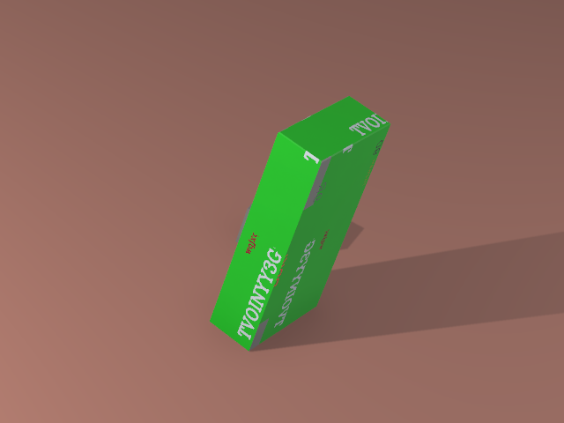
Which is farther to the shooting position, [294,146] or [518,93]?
[518,93]

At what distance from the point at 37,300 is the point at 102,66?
1.088ft

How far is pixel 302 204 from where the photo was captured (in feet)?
4.004

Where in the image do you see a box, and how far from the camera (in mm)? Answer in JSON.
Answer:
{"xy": [298, 220], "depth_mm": 1228}

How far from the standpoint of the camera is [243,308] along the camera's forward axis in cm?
128.8

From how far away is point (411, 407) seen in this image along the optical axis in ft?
4.283

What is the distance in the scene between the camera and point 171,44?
160.9 centimetres

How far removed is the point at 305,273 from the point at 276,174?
10.7 cm

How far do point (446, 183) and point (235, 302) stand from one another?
0.338 meters

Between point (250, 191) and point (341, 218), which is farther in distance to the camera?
point (250, 191)

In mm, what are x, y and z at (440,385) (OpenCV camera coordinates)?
(121, 133, 1336)

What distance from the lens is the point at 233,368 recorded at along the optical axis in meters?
1.281

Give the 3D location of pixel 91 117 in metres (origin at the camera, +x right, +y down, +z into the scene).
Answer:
(-0.161, -0.079, 1.479)

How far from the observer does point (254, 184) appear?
147.2 cm

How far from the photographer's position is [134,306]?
1.303 metres

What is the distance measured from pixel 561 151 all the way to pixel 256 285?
498 mm

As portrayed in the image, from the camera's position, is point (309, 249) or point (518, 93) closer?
point (309, 249)

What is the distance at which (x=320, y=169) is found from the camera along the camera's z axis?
120.4cm
